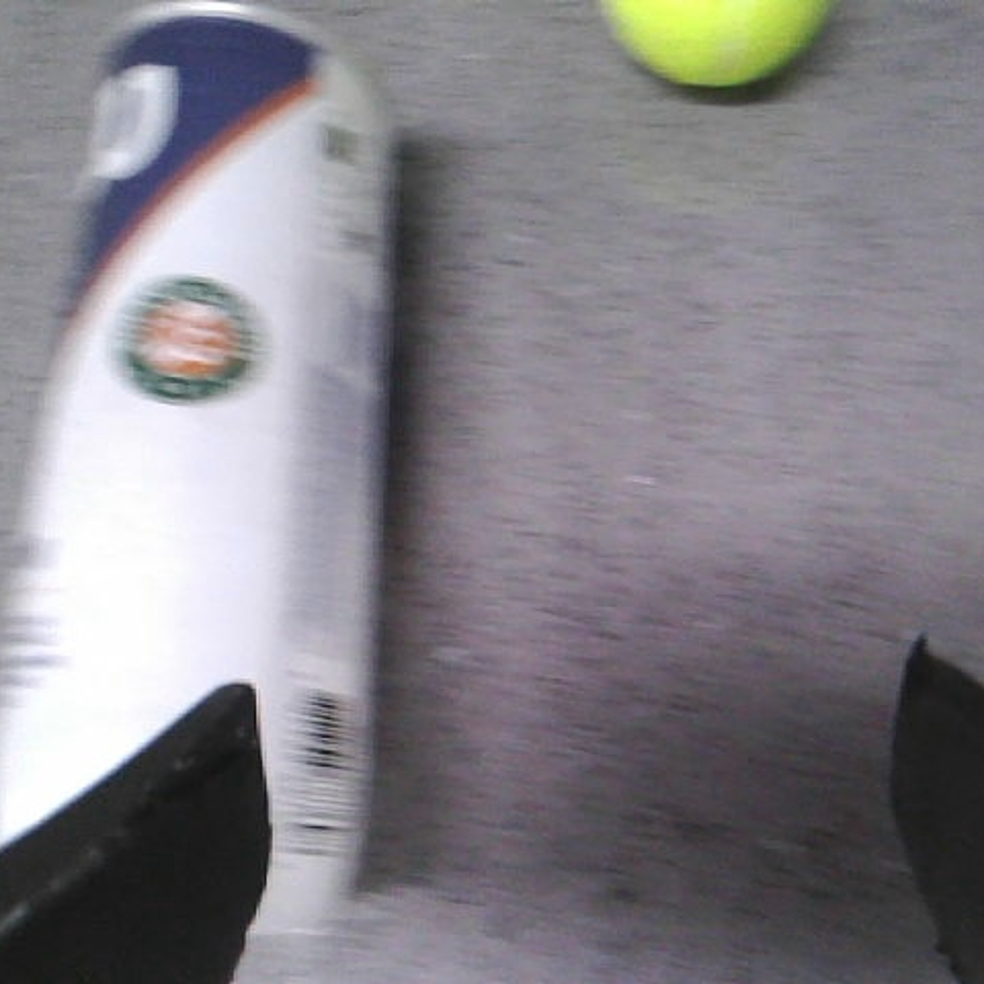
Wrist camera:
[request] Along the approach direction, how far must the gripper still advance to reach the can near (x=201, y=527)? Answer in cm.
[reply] Looks like 9.0 centimeters.
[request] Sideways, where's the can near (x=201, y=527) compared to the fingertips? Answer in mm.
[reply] 77 millimeters left to line up with the can near (x=201, y=527).
